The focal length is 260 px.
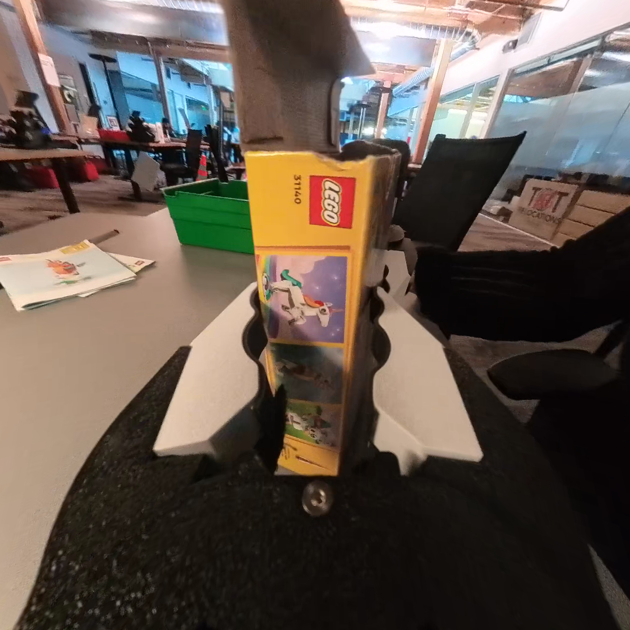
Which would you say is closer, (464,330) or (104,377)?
(104,377)

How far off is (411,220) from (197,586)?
123.1 centimetres

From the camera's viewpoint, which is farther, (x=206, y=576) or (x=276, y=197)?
(x=276, y=197)

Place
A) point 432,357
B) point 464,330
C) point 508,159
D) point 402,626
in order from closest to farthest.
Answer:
point 402,626
point 432,357
point 464,330
point 508,159

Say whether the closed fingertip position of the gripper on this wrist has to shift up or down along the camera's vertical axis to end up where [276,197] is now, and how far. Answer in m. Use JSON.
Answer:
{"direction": "up", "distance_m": 0.024}

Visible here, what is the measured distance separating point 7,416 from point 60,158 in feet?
12.174

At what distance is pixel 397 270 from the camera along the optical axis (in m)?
0.246

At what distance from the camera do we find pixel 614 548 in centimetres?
19.8

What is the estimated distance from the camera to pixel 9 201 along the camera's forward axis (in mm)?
3425

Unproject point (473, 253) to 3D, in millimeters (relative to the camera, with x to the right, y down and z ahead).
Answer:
(199, -77, 331)

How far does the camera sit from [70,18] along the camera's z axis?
4.509 meters

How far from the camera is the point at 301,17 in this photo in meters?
0.074

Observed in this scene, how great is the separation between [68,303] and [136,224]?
36.6cm

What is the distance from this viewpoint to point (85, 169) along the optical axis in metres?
4.851

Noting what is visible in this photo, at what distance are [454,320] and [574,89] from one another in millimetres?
5787

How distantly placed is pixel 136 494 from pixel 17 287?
45.8 cm

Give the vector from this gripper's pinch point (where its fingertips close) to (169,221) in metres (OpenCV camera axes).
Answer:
(-0.362, -0.217, 0.506)

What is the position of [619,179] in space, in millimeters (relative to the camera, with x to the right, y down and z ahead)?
(3754, -1668, 3257)

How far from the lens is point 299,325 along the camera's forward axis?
0.115m

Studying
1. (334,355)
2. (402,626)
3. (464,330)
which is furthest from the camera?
(464,330)

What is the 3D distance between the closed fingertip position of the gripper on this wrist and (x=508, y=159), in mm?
968

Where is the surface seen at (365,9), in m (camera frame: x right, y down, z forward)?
(0.757, -4.620, 3.999)

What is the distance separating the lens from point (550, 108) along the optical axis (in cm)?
400.1

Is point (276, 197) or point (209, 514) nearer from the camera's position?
point (209, 514)

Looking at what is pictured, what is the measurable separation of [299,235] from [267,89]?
1.74 inches

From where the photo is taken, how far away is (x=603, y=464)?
228 millimetres

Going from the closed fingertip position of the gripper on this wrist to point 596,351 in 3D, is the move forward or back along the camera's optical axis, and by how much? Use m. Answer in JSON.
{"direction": "forward", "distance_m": 0.797}
